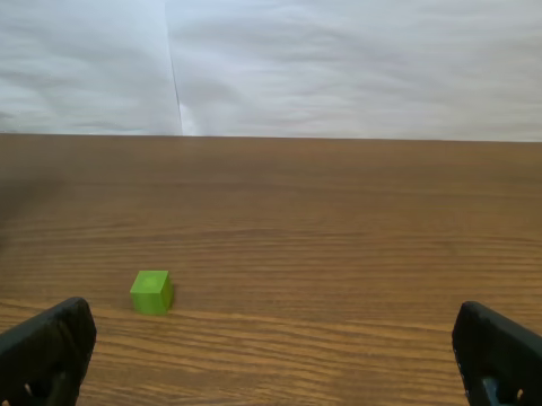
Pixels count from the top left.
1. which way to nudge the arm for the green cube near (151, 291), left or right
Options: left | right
left
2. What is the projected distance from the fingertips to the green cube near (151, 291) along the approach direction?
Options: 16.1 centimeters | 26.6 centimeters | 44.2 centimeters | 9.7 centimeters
16.1 centimeters
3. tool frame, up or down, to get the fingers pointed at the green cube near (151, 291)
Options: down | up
down
